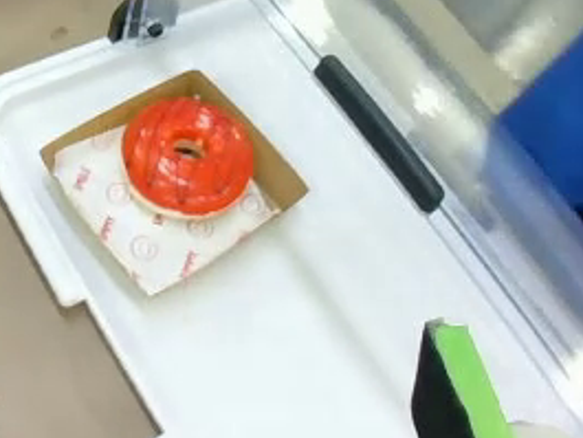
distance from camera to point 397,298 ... 0.565 meters
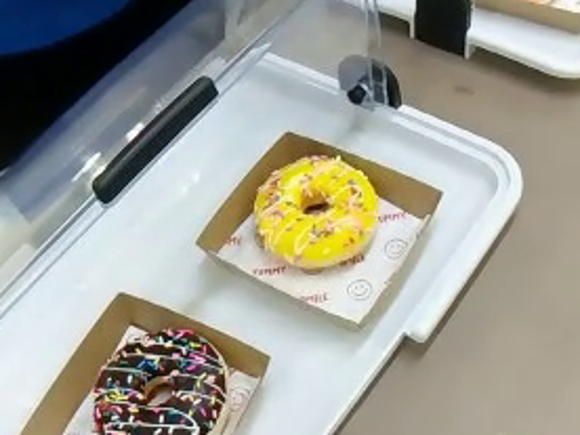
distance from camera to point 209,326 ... 0.513 meters
